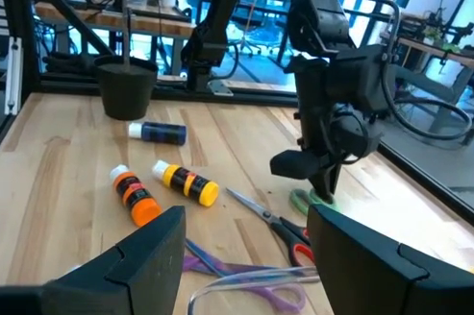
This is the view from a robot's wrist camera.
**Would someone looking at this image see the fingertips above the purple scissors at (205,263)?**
yes

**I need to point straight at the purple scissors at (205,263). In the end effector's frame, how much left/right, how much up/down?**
0.033 m to the left and 0.164 m down

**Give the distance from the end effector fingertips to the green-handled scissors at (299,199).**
0.392 m

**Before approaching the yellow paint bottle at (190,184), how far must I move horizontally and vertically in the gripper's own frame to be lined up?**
0.058 m to the left and 0.114 m down

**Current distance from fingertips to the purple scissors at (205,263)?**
0.256 m

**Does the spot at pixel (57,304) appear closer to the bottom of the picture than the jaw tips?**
yes

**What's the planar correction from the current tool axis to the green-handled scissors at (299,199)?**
0.102 m to the right and 0.158 m down

